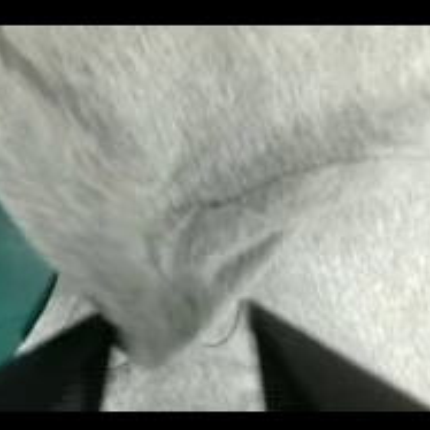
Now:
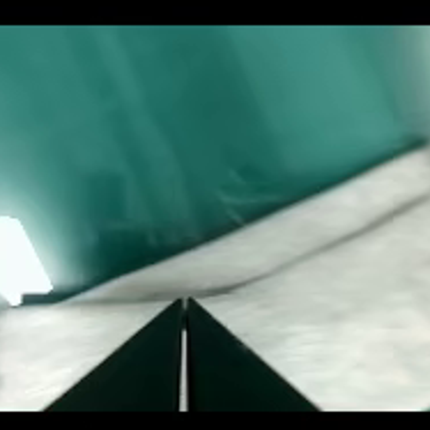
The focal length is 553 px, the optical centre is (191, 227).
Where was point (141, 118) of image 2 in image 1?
out of view
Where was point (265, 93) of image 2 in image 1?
out of view
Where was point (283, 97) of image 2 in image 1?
out of view
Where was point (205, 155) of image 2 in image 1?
out of view
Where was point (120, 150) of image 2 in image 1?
out of view
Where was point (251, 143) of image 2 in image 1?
out of view
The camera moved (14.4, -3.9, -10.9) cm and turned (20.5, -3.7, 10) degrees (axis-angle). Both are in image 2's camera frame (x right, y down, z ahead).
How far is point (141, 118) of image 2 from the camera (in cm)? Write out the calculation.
Same point in image 1: out of view, so can't triangulate
Depth by eye ≈ 26.8 cm
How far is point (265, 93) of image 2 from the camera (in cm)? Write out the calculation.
Same point in image 1: out of view, so can't triangulate
Depth by eye ≈ 27.3 cm
